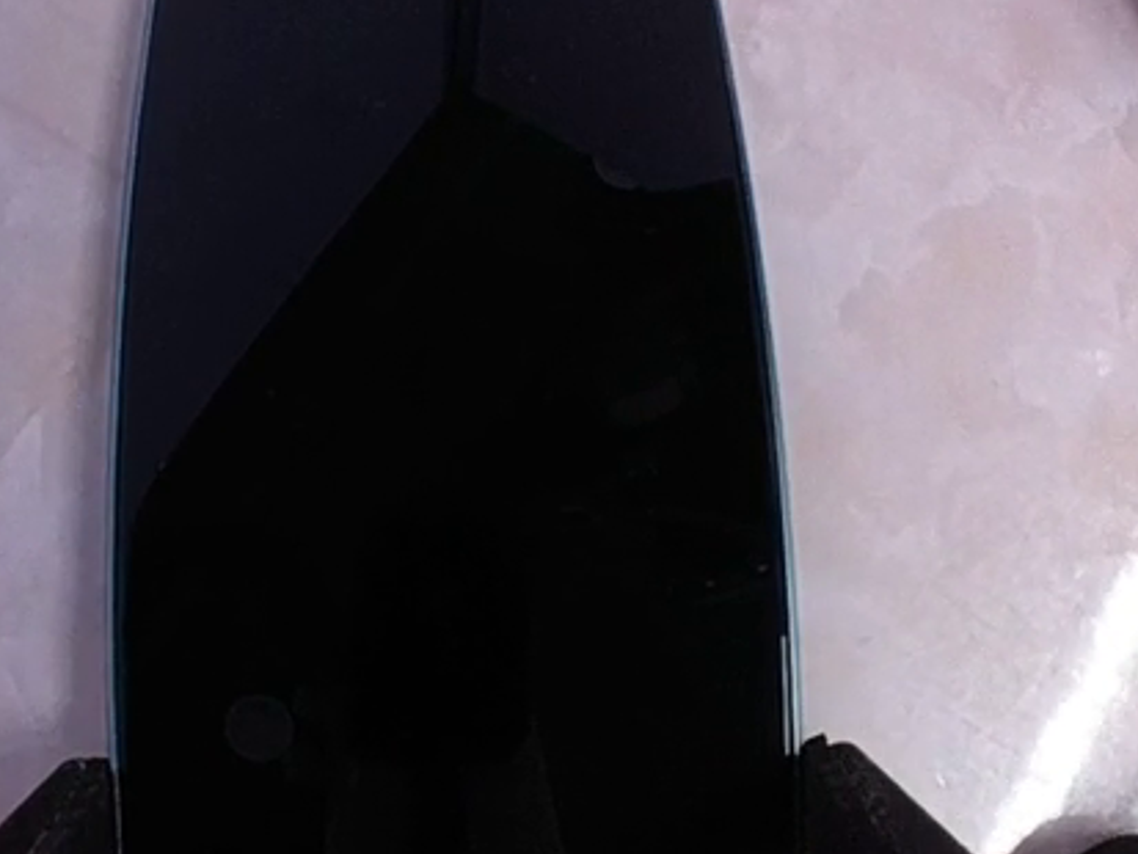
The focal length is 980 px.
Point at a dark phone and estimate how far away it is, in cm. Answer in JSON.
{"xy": [456, 725], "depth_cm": 9.5}
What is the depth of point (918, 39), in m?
0.120
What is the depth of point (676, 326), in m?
0.104
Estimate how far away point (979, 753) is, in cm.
9.7
